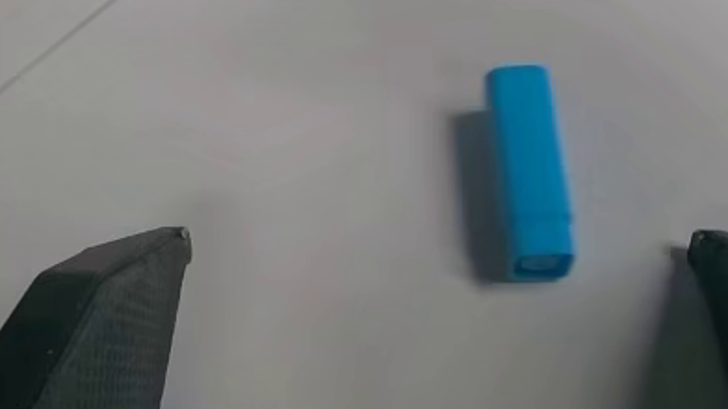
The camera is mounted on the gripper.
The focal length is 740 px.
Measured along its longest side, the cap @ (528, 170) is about 32 mm.
